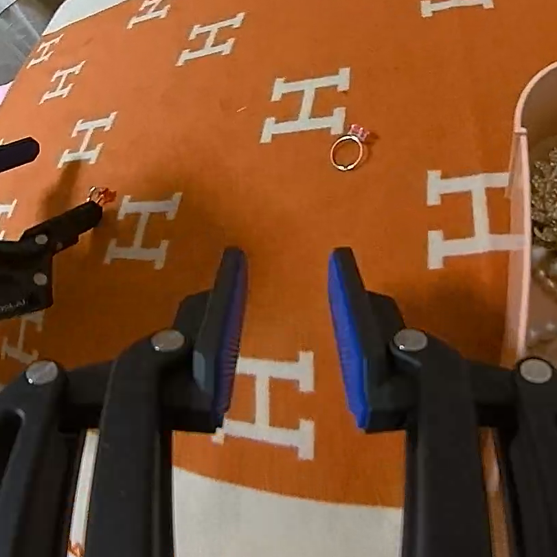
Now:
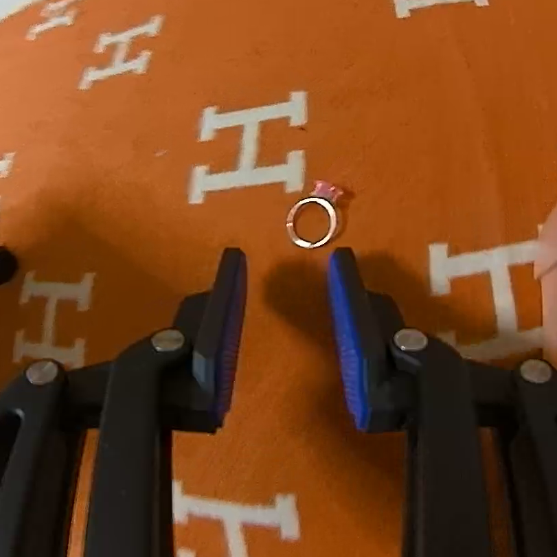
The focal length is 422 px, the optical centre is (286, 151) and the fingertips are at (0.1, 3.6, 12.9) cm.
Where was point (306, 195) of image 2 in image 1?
[344, 134]
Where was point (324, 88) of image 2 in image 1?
[363, 65]
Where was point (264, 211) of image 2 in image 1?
[314, 146]
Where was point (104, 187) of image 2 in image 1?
[194, 134]
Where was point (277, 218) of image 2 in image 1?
[323, 151]
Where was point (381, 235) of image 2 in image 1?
[394, 164]
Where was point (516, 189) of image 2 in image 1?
[498, 135]
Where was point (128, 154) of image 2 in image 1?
[215, 110]
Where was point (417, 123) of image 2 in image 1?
[428, 90]
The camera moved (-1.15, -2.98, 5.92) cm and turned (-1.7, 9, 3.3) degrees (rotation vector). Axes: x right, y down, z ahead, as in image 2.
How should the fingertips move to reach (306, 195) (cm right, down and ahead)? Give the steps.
Same point in image 1: (344, 134)
Lens distortion: small
Without the rotation = (344, 134) rotated by (1.7, -9, -3.3) degrees = (276, 120)
Shift in y = 120 − 195 = -75 px
Pixels from centre = 120 − 151 = -31 px
Depth = (focal length × move down − pixels from centre × move ahead) / shift = (422 × (-2.98) − (-31) × 5.92) / (-75) = (-1257.56 − (-183.52)) / (-75) = -1074.04 / (-75) = 14.3 cm
Right of the camera = (x − centre x) × depth / focal length = (306 − 286) × 14.3 / 422 = 0.7 cm
Down from the camera = (y − centre y) × depth / focal length = (195 − 151) × 14.3 / 422 = 1.5 cm
From the fingertips = (right, down, depth) − fingertips = (0.7, 1.5, 14.3) − (0.1, 3.6, 12.9) = (0.6, -2.1, 1.4) cm
Between the fingers? no
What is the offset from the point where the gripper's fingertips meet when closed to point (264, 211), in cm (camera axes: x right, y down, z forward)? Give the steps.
Same point in image 1: (314, 146)
Lens distortion: small
Without the rotation = (314, 146) rotated by (1.7, -9, -3.3) degrees = (247, 134)
Shift in y = 134 − 211 = -77 px
Pixels from centre = 134 − 151 = -17 px
Depth = (focal length × move down − pixels from centre × move ahead) / shift = (422 × (-2.98) − (-17) × 5.92) / (-77) = (-1257.56 − (-100.64)) / (-77) = -1156.92 / (-77) = 15.0 cm
Right of the camera = (x − centre x) × depth / focal length = (264 − 286) × 15.0 / 422 = -0.8 cm
Down from the camera = (y − centre y) × depth / focal length = (211 − 151) × 15.0 / 422 = 2.1 cm
From the fingertips = (right, down, depth) − fingertips = (-0.8, 2.1, 15.0) − (0.1, 3.6, 12.9) = (-0.9, -1.5, 2.1) cm
Between the fingers? no
